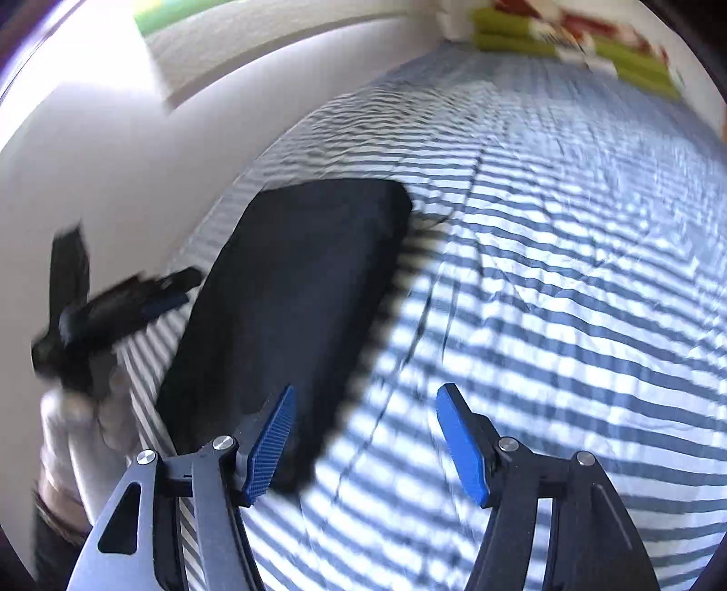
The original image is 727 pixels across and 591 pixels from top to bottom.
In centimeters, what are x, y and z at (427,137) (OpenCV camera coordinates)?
(9.2, -24.9, 33.8)

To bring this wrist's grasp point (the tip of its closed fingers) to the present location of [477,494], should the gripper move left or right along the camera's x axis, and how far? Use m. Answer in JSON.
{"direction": "right", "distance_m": 0.030}

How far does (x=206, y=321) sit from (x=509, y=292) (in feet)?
0.921

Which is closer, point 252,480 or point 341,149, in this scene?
point 252,480

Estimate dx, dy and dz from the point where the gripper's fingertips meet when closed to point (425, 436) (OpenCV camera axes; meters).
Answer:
(0.039, 0.044, 0.035)

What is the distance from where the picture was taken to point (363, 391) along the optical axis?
0.195m

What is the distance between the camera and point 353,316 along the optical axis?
0.205 meters

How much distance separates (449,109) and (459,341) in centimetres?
42.3

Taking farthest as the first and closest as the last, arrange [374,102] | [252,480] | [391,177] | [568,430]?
1. [374,102]
2. [391,177]
3. [568,430]
4. [252,480]

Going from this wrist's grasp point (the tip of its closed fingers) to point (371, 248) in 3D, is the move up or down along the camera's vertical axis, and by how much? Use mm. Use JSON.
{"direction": "up", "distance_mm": 87}

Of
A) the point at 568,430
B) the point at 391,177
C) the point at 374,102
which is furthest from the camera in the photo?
the point at 374,102

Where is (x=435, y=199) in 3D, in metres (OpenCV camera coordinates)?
(0.075, -0.116, 0.266)

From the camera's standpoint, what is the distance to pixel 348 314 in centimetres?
20.5

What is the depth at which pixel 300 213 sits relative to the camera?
27.3cm

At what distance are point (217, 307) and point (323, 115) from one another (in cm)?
49.0

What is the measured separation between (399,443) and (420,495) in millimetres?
39

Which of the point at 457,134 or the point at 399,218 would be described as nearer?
the point at 399,218

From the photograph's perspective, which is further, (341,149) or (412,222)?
(341,149)

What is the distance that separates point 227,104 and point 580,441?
2.162 ft

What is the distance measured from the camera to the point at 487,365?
0.573 feet

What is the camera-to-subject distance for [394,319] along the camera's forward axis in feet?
0.706

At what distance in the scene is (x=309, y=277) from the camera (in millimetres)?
232

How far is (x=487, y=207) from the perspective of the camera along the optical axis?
0.792 feet

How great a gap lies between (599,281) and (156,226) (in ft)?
2.052

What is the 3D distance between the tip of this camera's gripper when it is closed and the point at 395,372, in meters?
0.070

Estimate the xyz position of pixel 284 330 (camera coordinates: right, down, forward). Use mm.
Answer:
(-63, 15, 217)

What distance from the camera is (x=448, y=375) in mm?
182
